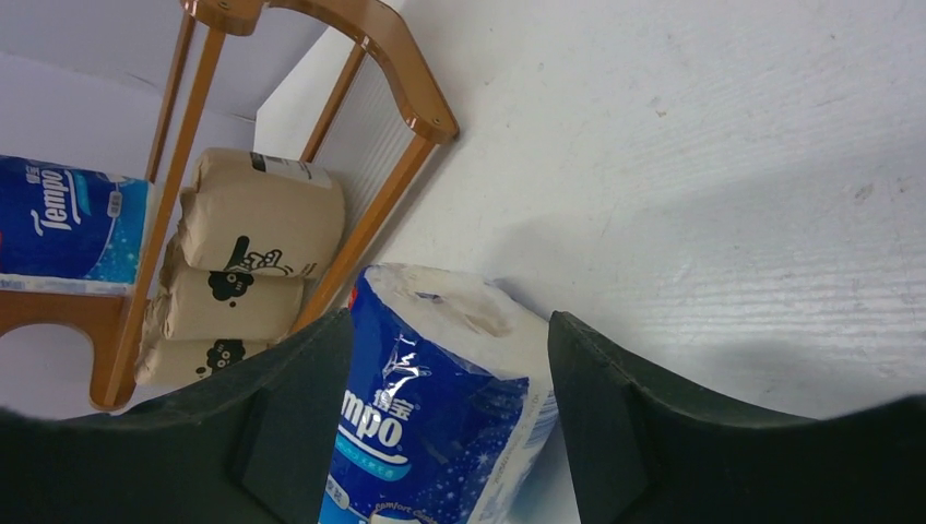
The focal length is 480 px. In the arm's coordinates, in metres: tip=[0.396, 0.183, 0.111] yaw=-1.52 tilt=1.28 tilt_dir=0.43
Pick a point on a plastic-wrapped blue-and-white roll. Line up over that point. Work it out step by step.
Plastic-wrapped blue-and-white roll: pixel (75, 215)
Spot straight below the gripper: (631, 334)
Gap right in the picture: about -0.343 m
Gap up in the picture: about 0.103 m
Picture right, in the arm's axes = (cos(yaw), sin(yaw)) = (cos(-1.52), sin(-1.52)) = (0.051, -0.999)
Picture up, in the arm's axes = (-sin(yaw), cos(yaw)) = (0.999, 0.051)
Move = gap right * picture right + gap up * picture up = -0.343 * (0.051, -0.999) + 0.103 * (0.999, 0.051) = (0.085, 0.348) m
New position = tip + move = (0.396, 0.183) + (0.085, 0.348) = (0.481, 0.531) m
Distance to move = sqrt(0.085^2 + 0.348^2) = 0.358 m
Lined up to begin with (within 0.02 m)? 0.358 >= 0.02, so no
